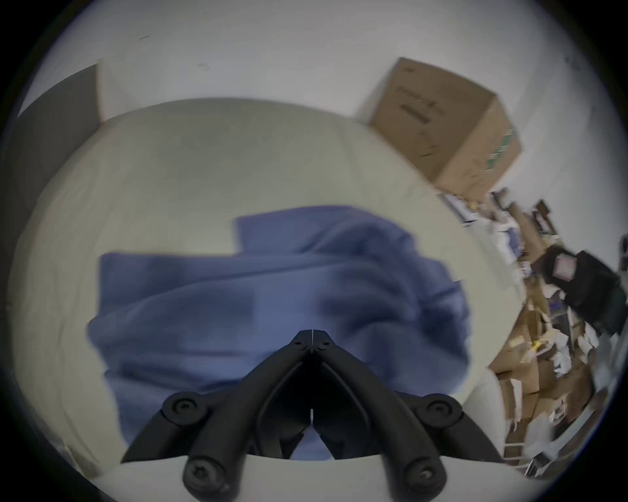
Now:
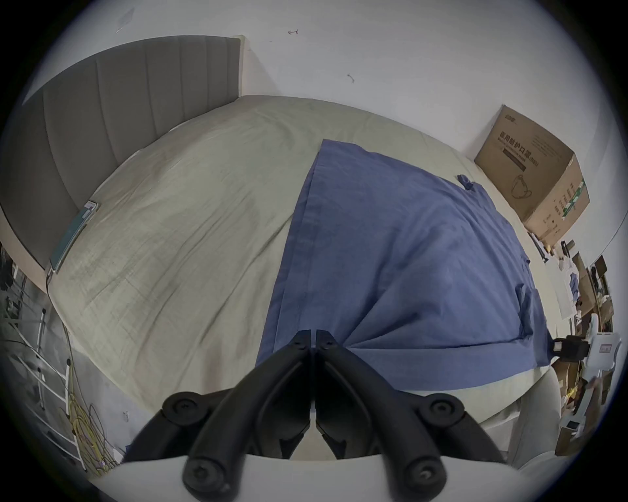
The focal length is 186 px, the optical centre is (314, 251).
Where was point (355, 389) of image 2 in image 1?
on the gripper
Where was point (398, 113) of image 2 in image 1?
[266, 93]
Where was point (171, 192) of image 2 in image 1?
out of view
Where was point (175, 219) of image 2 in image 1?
out of view
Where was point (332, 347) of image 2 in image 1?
on the gripper
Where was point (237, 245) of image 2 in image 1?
out of view
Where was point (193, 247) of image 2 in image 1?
out of view
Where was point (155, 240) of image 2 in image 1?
out of view
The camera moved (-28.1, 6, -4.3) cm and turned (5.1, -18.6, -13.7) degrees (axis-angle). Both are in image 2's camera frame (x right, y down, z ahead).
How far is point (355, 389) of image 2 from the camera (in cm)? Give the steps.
Match in image 1: it moves with the camera, so can't triangulate
Depth ≈ 5.6 cm
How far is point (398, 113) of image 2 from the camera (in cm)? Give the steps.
Match in image 1: (266, 93)
Lens distortion: too large to triangulate
Depth ≈ 75.9 cm
